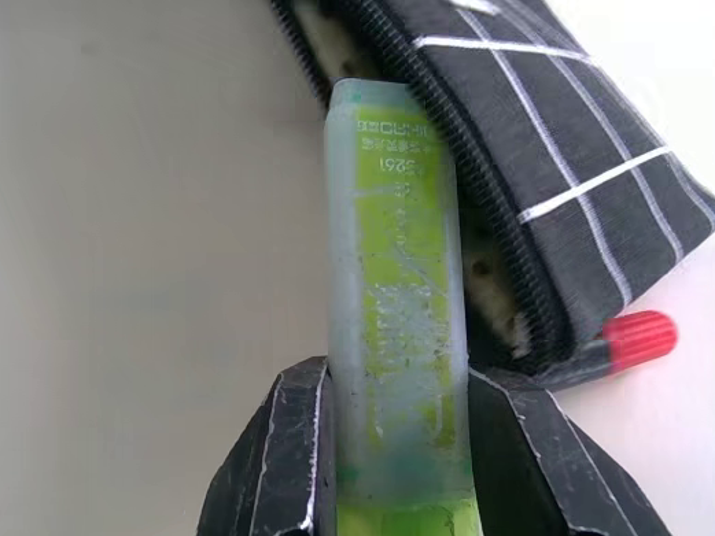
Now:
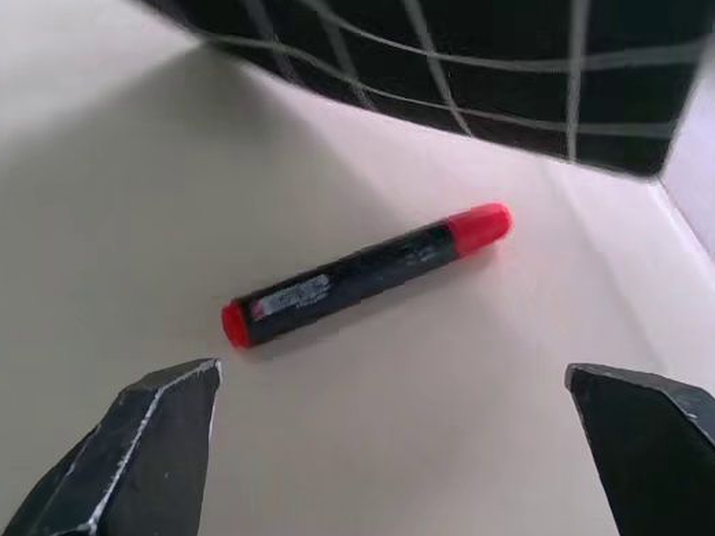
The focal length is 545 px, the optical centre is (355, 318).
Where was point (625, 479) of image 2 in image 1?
on the gripper
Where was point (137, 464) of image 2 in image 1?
on the gripper
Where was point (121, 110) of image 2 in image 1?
[219, 70]
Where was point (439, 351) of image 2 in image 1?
hidden
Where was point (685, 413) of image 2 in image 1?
on the gripper
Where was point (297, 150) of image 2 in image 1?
hidden
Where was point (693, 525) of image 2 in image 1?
on the gripper
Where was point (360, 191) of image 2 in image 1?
hidden
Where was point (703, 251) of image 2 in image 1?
out of view
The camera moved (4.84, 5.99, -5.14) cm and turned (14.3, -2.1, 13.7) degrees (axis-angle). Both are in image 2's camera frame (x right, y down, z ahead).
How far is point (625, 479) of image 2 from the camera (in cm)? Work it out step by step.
Match in image 1: it moves with the camera, so can't triangulate
Depth ~ 8.3 cm
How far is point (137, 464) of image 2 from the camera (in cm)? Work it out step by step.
Match in image 1: it moves with the camera, so can't triangulate
Depth ~ 6.5 cm
